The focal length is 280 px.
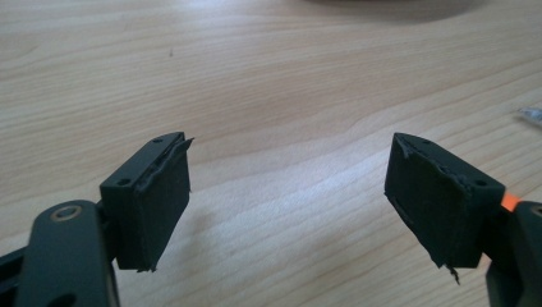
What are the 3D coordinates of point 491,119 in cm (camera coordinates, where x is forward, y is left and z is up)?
(17.0, -13.7, 2.1)

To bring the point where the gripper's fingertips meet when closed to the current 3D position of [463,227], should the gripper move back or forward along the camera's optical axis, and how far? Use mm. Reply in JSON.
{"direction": "back", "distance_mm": 41}

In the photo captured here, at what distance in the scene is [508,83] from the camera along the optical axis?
0.618ft

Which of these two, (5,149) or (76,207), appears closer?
(76,207)

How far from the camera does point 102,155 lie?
0.133m

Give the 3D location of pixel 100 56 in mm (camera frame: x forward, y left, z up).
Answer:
(164, 102, 58)

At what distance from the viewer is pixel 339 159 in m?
0.145

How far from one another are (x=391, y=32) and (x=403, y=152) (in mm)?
150

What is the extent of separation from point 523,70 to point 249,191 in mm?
215

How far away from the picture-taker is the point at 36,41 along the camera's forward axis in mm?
165

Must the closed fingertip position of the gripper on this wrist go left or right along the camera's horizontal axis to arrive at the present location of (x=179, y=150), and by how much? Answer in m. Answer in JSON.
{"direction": "left", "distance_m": 0.041}

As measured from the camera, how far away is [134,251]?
72 mm

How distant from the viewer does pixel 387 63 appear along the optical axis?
0.187 meters

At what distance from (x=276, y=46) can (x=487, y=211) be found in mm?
151

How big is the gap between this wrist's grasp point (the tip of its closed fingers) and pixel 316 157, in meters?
0.036

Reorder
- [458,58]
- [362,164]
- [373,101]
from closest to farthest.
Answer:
[362,164]
[373,101]
[458,58]

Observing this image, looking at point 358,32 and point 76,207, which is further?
point 358,32

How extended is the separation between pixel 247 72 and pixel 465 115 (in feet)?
0.450

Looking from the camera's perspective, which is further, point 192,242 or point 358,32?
point 358,32

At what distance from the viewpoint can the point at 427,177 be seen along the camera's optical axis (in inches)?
3.22

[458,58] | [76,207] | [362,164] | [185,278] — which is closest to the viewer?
[76,207]

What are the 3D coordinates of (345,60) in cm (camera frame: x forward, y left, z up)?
(18.3, -4.9, 6.2)

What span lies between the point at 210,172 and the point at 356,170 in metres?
0.074

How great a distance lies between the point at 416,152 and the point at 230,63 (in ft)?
0.406

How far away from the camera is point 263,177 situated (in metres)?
0.136

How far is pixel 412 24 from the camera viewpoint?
0.211 m

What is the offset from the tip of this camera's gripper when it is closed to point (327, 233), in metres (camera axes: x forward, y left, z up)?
(0.014, -0.016, -0.034)
